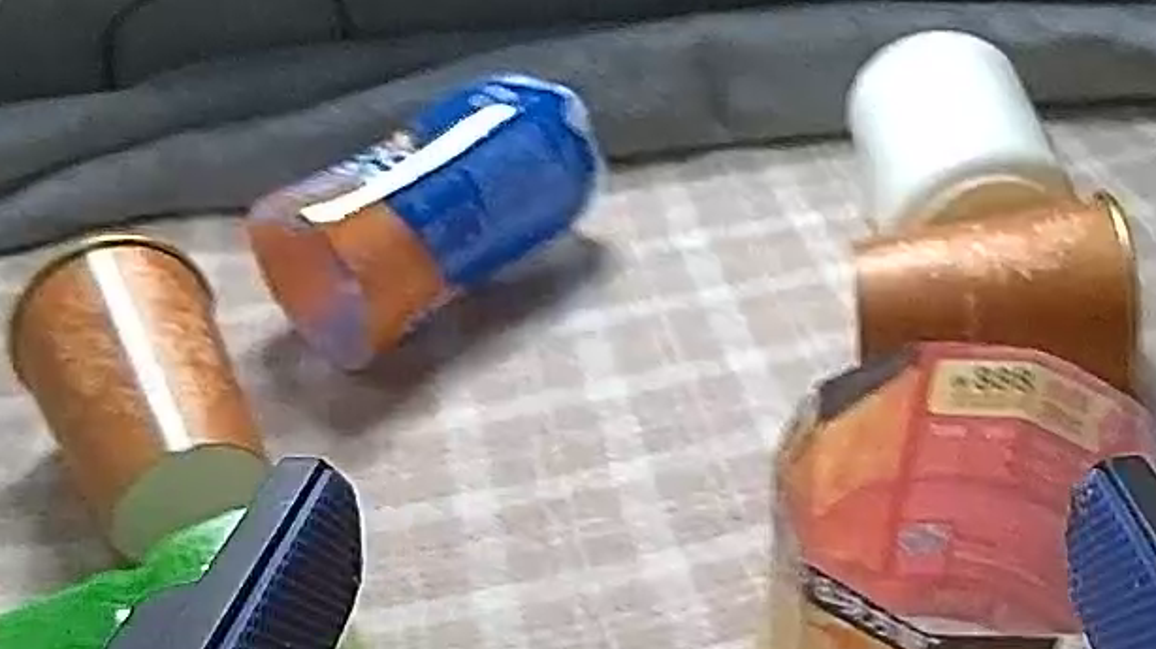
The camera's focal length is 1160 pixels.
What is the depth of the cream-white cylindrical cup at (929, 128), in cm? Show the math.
Real size ≈ 6.6 cm
Endpoints: (856, 143), (1034, 109)
Apparent size = √((1034 − 856)² + (143 − 109)²) = 181 px
Depth = focal length × real size / apparent size = 1160 × 6.6 / 181 = 42.3 cm
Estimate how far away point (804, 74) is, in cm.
51.1
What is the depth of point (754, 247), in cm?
45.0
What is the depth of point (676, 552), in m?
0.313
